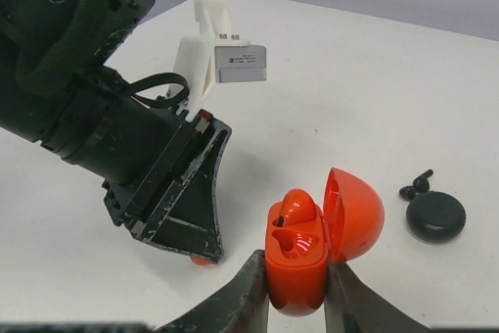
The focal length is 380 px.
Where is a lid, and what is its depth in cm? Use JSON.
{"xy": [353, 211], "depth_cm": 11.7}
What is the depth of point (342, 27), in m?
0.608
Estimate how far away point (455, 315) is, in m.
0.280
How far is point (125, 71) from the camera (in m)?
0.590
